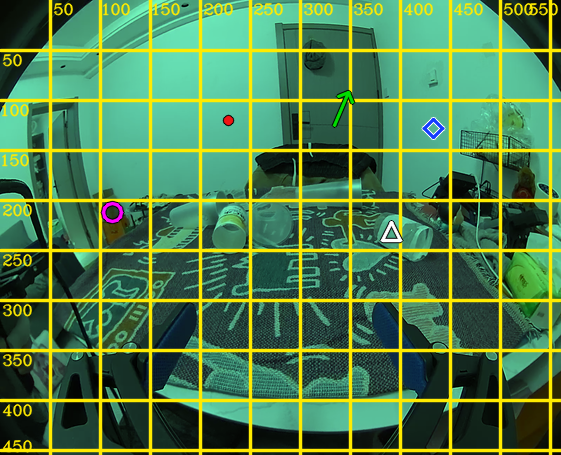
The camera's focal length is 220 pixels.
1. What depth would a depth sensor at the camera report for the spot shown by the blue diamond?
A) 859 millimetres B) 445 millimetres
A
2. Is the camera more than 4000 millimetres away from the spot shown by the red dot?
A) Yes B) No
B
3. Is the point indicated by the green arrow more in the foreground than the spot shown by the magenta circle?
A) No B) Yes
B
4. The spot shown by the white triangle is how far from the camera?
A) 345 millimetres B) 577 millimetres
A
